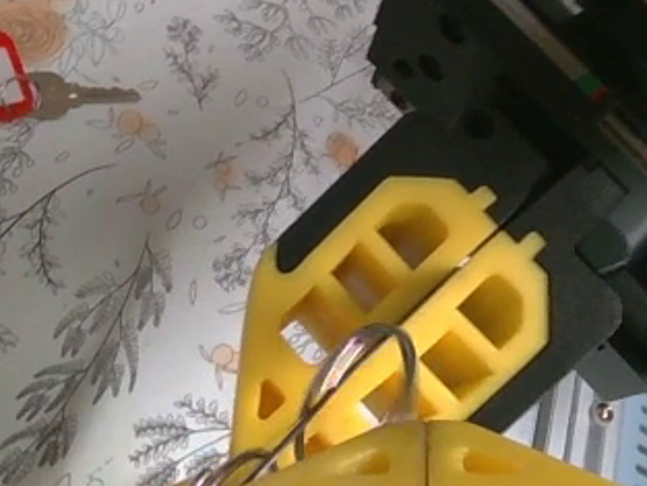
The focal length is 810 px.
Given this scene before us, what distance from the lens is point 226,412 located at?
33.6cm

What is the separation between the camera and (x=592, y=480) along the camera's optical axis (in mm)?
75

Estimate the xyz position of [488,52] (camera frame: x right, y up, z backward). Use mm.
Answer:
(31, 35, -145)

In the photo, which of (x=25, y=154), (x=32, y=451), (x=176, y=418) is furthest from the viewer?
(x=25, y=154)

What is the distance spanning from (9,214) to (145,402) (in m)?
0.093

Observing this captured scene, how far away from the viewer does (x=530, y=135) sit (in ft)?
0.486

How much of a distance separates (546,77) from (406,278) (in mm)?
46

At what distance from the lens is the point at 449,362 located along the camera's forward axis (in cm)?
14.1

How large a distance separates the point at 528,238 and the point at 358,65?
1.073ft

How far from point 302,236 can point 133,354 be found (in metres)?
0.207

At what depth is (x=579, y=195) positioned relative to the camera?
13.7 centimetres

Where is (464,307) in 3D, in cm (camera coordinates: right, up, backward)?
(2.5, -1.1, -14.4)

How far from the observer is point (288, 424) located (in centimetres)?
14.0

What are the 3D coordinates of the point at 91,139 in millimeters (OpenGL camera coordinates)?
(-101, 46, -365)

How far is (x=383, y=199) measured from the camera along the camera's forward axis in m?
0.141

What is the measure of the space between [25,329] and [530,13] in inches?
9.50

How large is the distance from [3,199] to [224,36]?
0.143 m

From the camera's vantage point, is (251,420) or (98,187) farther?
(98,187)

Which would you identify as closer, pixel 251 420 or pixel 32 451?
pixel 251 420

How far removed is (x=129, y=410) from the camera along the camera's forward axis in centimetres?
32.2

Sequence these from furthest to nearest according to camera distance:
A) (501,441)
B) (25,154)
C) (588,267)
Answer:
(25,154), (588,267), (501,441)

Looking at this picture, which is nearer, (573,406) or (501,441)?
(501,441)

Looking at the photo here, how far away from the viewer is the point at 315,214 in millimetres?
143
